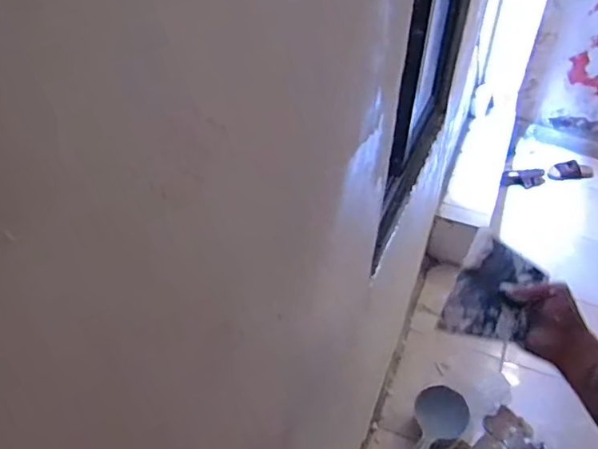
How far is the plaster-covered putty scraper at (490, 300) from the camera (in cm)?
64.4
